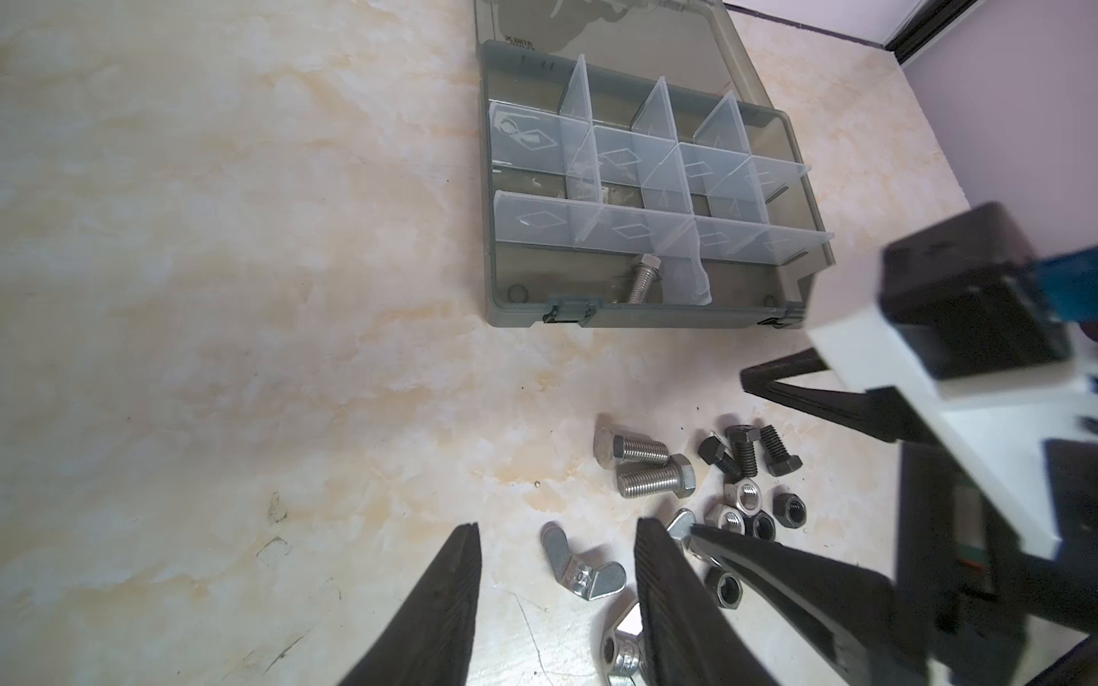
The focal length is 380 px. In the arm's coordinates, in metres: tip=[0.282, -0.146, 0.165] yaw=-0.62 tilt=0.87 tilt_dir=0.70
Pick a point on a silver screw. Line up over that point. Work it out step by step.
Silver screw: at (649, 482)
Spot straight below the gripper: (477, 511)
Offset right in the picture ≈ 0.112 m
Offset up in the picture ≈ 0.015 m
Picture right, in the arm's axes = (cos(yaw), sin(yaw)) = (cos(-0.62), sin(-0.62)) = (0.814, -0.581)
Picture up, in the arm's axes = (-sin(yaw), cos(yaw)) = (0.581, 0.814)
Move = offset right × picture right + offset up × picture up = 0.112 × (0.814, -0.581) + 0.015 × (0.581, 0.814) = (0.100, -0.053) m
Target = tip + move = (0.282, -0.146) + (0.100, -0.053) = (0.382, -0.199) m
Length of the move = √(0.100² + (-0.053)²) = 0.113 m
Already lined up (within 0.02 m)? 0.113 ≥ 0.02, so no
